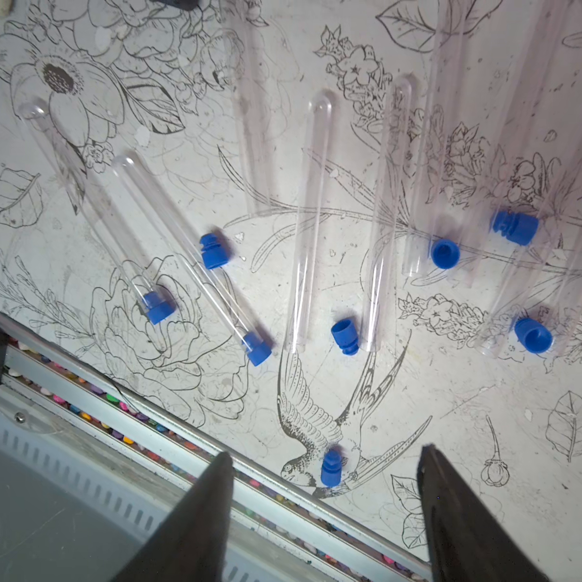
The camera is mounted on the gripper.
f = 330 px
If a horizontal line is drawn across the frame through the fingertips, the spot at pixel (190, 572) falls below it.
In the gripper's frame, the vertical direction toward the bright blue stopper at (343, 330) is down.
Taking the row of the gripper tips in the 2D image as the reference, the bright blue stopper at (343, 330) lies above it.
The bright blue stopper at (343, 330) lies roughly 11.9cm from the fingertips.
